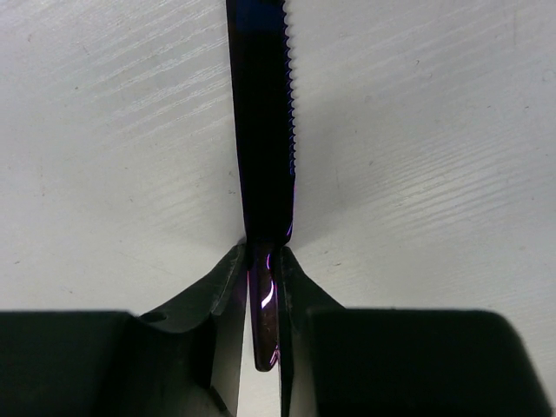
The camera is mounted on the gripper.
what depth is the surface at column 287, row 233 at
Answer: Looking through the camera, the surface at column 287, row 233 is about 13.7cm away.
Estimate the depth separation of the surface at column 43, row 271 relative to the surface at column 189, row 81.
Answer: Depth-wise, the surface at column 43, row 271 exceeds the surface at column 189, row 81 by 4.9cm.
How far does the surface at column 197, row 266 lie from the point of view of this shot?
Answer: The z-distance from the camera to the surface at column 197, row 266 is 15.2cm.
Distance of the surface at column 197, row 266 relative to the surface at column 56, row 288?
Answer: From the surface at column 56, row 288 to the surface at column 197, row 266 it is 7.1cm.
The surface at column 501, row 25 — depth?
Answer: The surface at column 501, row 25 lies at roughly 9.5cm from the camera.
